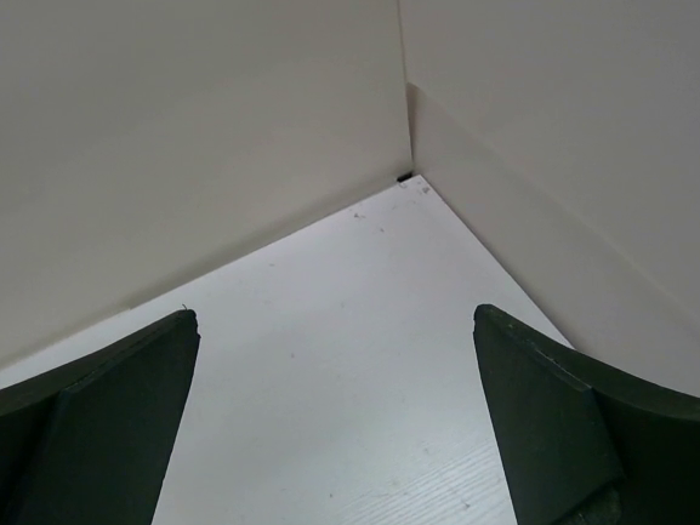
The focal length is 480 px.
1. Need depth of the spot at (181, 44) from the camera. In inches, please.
17.1 in
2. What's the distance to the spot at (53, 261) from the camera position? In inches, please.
20.9 in
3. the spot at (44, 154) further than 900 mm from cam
no
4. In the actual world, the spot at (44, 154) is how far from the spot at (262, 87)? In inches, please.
8.6 in
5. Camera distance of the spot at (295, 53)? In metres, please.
0.490 m
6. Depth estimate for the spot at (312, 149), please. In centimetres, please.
58.6 cm
